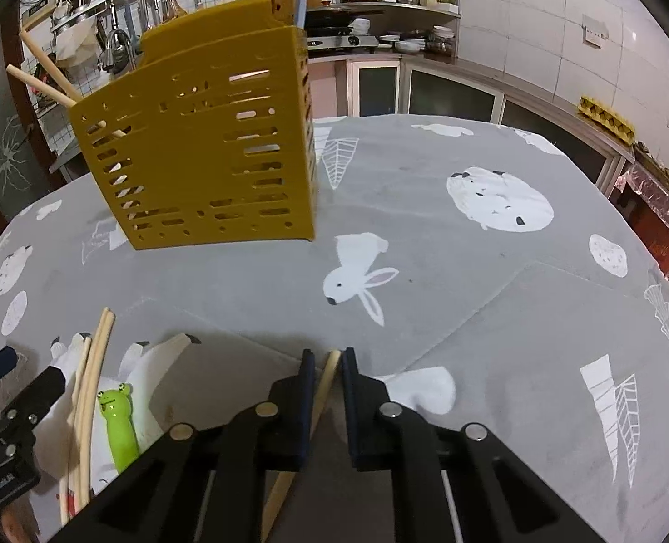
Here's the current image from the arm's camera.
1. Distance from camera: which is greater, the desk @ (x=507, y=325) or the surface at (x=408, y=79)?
My answer is the surface at (x=408, y=79).
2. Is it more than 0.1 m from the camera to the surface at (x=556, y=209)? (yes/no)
yes
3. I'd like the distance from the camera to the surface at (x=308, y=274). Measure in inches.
Depth: 6.3 in.
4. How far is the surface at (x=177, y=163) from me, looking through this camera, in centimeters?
The surface at (x=177, y=163) sits about 13.6 cm away.
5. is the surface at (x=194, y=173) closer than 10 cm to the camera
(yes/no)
no
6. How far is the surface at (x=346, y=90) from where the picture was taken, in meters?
1.048 m, roughly.
